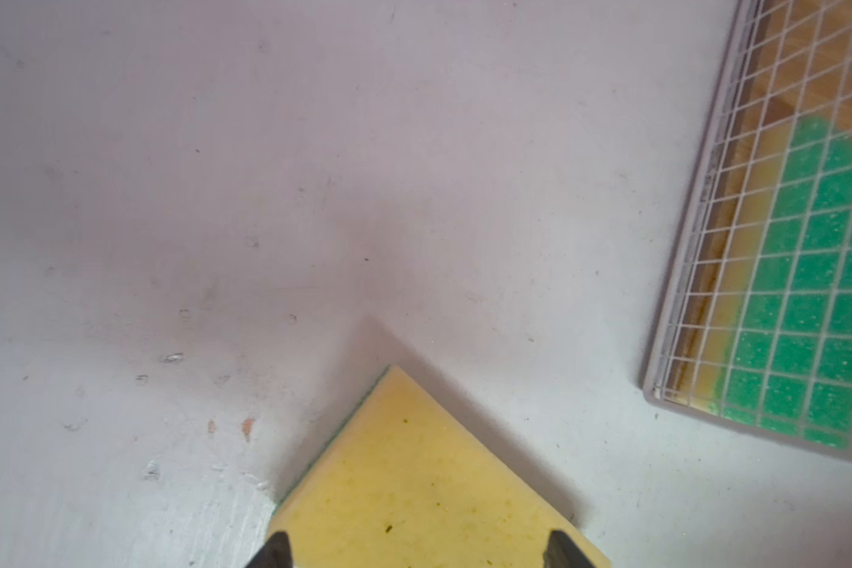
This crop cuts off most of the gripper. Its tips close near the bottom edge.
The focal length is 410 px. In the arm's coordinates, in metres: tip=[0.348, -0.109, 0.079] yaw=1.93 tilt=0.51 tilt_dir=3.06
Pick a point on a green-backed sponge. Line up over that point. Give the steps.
Green-backed sponge: at (418, 536)
Where the gripper would land: (386, 481)
Offset right in the image ≈ 0.012 m
Offset up in the image ≈ -0.020 m
Image right, in the arm's axes = (cos(yaw), sin(yaw)) = (cos(1.93), sin(1.93)) = (-0.352, 0.936)
Image up, in the arm's axes = (-sin(yaw), cos(yaw)) = (-0.936, -0.352)
Move = offset right × image right + offset up × image up = 0.012 × (-0.352, 0.936) + (-0.020) × (-0.936, -0.352) = (0.014, 0.018) m
Target = tip + move = (0.348, -0.109) + (0.014, 0.018) = (0.362, -0.091) m
Length of the move = √(0.014² + 0.018²) = 0.023 m
Lined up before moving (within 0.02 m)? 0.023 ≥ 0.02, so no
